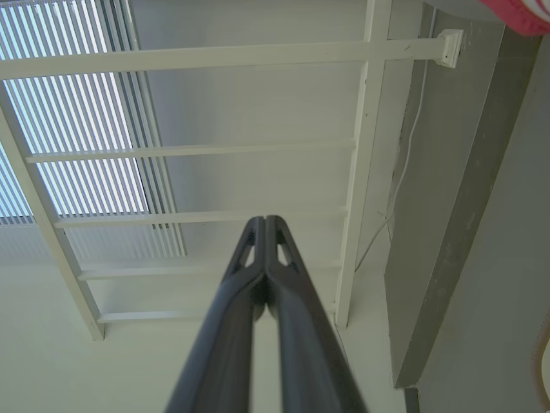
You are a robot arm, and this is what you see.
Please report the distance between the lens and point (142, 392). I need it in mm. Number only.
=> 1057
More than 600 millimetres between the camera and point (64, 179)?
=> yes
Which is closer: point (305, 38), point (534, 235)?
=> point (534, 235)
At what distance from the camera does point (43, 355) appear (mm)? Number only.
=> 1090
